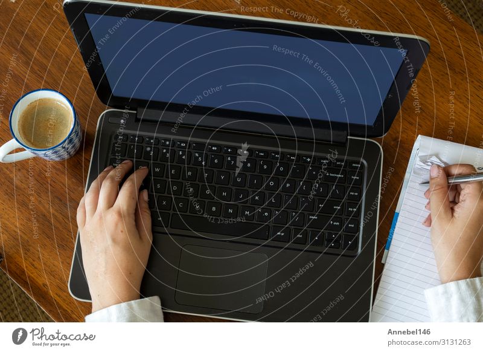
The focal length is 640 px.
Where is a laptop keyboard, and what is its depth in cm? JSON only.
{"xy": [249, 192], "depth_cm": 70.8}
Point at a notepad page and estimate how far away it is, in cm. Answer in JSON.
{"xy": [408, 260], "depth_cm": 71.1}
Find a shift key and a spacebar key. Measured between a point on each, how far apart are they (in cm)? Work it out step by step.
Shift key: pixel (324, 222), depth ≈ 70.4 cm
Spacebar key: pixel (219, 227), depth ≈ 70.6 cm
Offset across the image ≈ 11.6 cm
Depth offset = 70.6 - 70.4 = 0.2 cm
Straight-line distance = sqrt(offset across the image^2 + depth offset^2) = sqrt(11.6^2 + 0.2^2) = 11.6 cm
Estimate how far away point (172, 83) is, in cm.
69.0
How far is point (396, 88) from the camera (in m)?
0.642
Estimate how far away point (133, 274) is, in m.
0.691
